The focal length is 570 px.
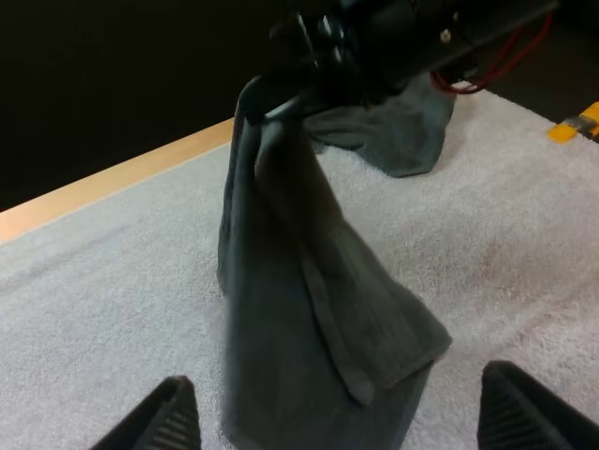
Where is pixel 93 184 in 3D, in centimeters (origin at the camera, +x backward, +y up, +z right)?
(-54.9, 4.8, -20.7)

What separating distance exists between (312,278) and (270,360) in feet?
0.251

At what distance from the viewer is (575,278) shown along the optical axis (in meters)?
0.460

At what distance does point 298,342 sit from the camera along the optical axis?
1.398 feet

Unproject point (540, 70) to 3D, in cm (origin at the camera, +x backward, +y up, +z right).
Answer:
(-70.8, 20.2, 28.5)

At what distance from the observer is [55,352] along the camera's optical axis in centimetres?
42.1

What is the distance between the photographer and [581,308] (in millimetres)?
439

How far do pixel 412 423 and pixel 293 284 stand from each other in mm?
138

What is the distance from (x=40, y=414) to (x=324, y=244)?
0.780ft

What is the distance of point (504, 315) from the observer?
1.434 ft

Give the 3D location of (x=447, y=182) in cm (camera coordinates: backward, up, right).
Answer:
(-54.3, 5.0, 13.2)

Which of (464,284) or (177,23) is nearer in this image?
(464,284)

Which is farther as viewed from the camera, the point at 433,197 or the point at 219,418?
the point at 433,197

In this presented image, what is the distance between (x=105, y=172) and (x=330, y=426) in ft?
1.140

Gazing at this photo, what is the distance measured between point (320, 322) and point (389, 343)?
0.183 ft

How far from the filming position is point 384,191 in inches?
21.11

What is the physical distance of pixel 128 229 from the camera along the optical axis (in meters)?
0.503

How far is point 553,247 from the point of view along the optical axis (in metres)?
0.484

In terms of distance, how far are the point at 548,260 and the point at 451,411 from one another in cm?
16.8

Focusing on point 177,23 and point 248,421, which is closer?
point 248,421

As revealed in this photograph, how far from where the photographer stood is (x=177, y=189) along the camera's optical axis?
0.537 meters
